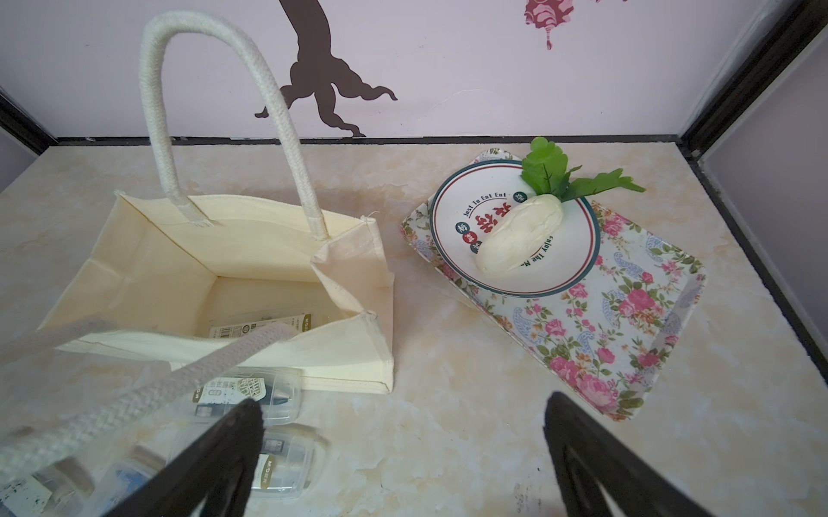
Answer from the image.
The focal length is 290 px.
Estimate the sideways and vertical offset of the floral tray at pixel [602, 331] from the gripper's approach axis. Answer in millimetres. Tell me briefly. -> Shift 210 millimetres to the right and 124 millimetres down.
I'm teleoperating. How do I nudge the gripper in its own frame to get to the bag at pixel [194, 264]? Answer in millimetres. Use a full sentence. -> Move 231 millimetres to the left, 68 millimetres down and 211 millimetres forward.
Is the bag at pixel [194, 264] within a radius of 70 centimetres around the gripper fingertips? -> Yes.
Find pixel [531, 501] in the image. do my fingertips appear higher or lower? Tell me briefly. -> In the image, the fingertips appear higher than pixel [531, 501].
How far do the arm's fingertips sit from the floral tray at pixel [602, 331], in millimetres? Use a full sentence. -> The floral tray at pixel [602, 331] is located 303 millimetres from the end effector's fingertips.
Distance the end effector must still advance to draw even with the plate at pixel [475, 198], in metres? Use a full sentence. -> Measured along the approach axis, the fingertips are short of the plate at pixel [475, 198] by 0.327 metres.
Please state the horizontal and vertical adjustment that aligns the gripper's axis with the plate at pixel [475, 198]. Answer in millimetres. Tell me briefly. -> You'd move 97 millimetres to the right and 33 millimetres down.
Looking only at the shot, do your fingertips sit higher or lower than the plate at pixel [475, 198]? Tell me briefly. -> The fingertips are lower in the shot.
